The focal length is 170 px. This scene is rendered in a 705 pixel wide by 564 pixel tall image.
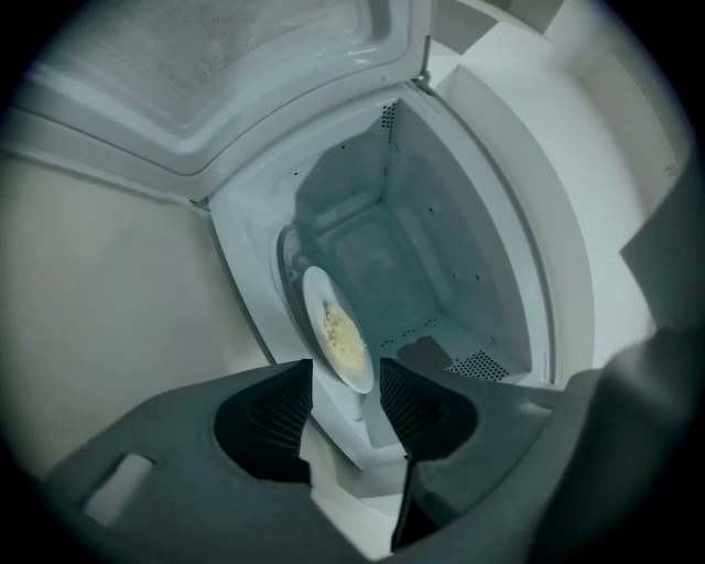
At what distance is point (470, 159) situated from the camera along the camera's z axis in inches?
3.91

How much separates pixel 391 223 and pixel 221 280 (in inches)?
13.79

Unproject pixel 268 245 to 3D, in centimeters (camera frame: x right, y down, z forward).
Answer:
(-8.1, -3.5, 15.1)

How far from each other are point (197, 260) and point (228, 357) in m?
0.08

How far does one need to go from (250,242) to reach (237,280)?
1.31 inches

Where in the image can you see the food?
(346, 343)

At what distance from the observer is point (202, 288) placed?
106 mm

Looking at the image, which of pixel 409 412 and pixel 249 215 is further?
pixel 249 215

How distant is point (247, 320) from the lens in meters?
0.14

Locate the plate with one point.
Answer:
(318, 304)

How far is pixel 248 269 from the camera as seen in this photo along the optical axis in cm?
12.3

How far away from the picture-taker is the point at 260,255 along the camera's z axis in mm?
130

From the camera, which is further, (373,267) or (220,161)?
(373,267)

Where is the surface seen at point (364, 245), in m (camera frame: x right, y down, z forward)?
(0.032, -0.086, 0.392)

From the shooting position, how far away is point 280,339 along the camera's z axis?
123mm

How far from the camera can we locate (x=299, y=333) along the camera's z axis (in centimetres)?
12.8

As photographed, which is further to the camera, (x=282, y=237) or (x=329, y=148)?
(x=282, y=237)

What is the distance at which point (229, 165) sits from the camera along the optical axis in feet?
0.35
